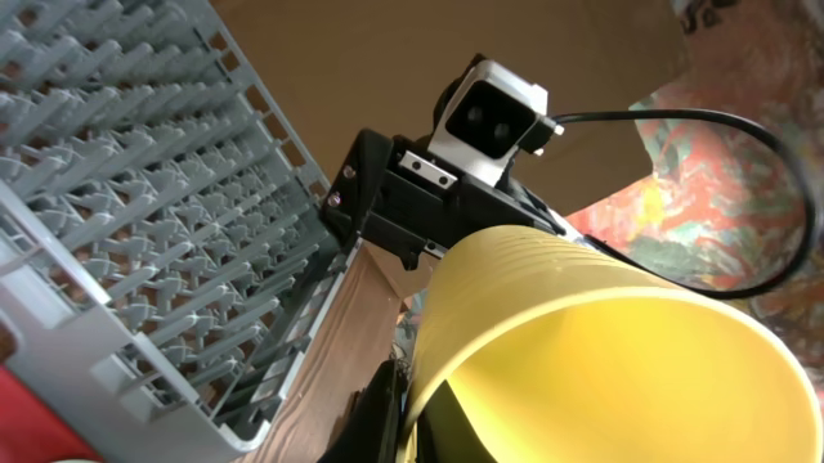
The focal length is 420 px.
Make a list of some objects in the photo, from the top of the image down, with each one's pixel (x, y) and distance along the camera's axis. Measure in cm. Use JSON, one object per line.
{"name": "cardboard box", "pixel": [336, 70], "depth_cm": 84.3}
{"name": "gray dish rack", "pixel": [170, 270], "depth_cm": 46.6}

